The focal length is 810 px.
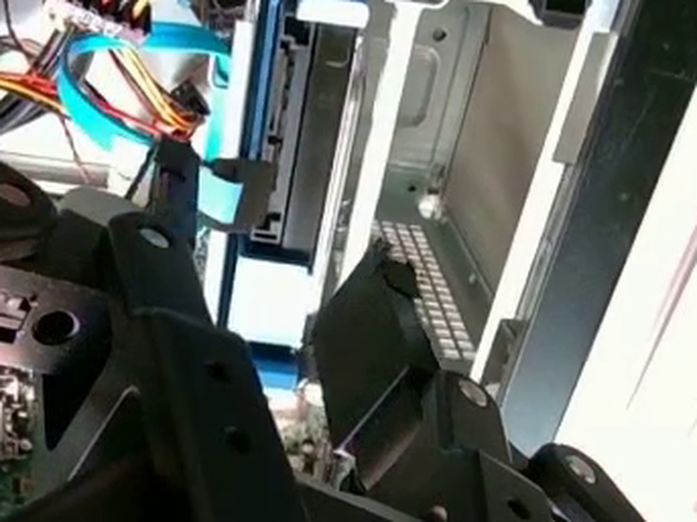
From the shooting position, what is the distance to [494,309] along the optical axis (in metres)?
0.22

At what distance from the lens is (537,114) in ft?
0.90

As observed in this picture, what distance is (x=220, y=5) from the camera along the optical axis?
0.31 m

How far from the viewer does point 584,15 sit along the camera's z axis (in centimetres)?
19.0

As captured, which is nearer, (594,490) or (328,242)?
(594,490)

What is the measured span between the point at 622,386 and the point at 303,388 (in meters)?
0.27

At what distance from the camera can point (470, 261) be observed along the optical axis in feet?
1.08

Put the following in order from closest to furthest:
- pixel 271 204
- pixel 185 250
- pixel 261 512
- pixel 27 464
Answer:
pixel 261 512, pixel 185 250, pixel 271 204, pixel 27 464

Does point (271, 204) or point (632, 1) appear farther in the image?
point (271, 204)

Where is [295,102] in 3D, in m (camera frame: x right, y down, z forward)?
(-0.014, -0.040, 0.207)

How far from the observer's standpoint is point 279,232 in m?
0.22

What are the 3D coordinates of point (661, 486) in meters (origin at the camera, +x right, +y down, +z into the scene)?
(0.179, 0.131, 0.487)

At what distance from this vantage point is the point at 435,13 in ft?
1.14

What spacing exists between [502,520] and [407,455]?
28 millimetres

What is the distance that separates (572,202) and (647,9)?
46 mm

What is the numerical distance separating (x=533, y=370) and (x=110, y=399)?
0.15 m

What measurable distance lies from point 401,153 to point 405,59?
17.2 centimetres

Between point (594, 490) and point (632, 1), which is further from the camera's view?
point (632, 1)

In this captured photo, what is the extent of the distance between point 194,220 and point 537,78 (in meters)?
0.18

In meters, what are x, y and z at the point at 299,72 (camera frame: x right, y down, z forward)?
(-0.013, -0.047, 0.203)

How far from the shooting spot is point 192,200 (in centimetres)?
13.0

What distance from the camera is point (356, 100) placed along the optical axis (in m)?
0.21

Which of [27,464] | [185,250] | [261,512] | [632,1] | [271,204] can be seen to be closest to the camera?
[261,512]
